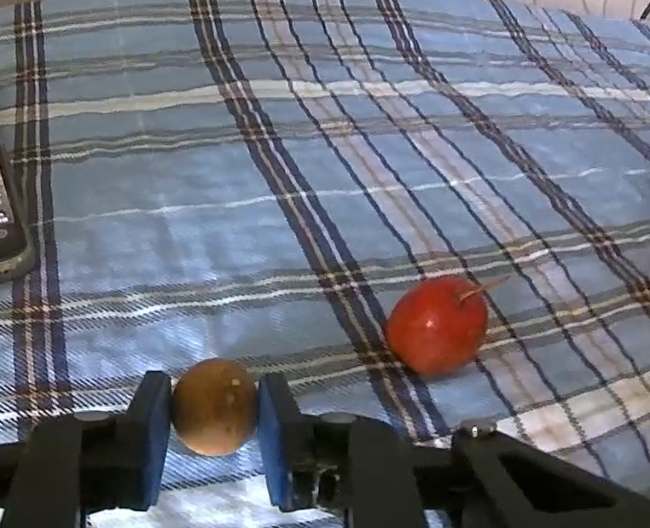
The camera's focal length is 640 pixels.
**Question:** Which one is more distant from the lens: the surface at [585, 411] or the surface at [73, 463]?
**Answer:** The surface at [585, 411]

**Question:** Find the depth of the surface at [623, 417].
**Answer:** 19.8 centimetres

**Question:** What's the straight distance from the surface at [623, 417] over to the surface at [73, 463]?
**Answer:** 18.2 centimetres

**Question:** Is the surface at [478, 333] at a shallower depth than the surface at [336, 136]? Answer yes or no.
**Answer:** Yes

